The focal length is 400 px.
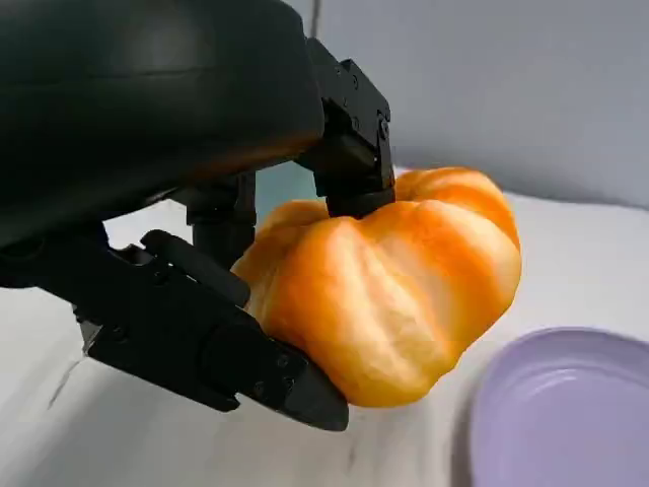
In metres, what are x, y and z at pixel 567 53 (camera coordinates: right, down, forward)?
(0.227, -0.184, 0.377)

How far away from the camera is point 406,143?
469 mm

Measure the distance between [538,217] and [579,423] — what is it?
0.248m

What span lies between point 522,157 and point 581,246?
0.395ft

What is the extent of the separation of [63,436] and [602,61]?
50.1 cm

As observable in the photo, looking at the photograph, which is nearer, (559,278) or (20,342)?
(20,342)

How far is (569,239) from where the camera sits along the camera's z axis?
392mm

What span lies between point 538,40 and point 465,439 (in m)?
0.365

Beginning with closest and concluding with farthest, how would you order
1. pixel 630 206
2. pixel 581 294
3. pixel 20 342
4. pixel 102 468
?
pixel 102 468, pixel 20 342, pixel 581 294, pixel 630 206

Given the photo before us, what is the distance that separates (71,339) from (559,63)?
1.515 ft

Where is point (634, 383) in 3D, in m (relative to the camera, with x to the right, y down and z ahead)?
(0.191, 0.087, 0.248)

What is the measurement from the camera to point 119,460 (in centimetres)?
17.5

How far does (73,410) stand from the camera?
0.188 m

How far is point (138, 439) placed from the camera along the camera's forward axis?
18.3 cm

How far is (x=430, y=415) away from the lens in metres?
0.211

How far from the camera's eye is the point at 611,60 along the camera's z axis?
0.372 m

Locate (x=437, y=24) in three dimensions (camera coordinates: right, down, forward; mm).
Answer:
(104, -214, 384)

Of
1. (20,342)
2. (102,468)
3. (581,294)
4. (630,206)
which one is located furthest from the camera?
(630,206)

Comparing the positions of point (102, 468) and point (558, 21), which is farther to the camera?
point (558, 21)

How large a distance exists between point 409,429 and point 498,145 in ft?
1.155

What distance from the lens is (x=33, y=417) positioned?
183 mm

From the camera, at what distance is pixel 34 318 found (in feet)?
0.735
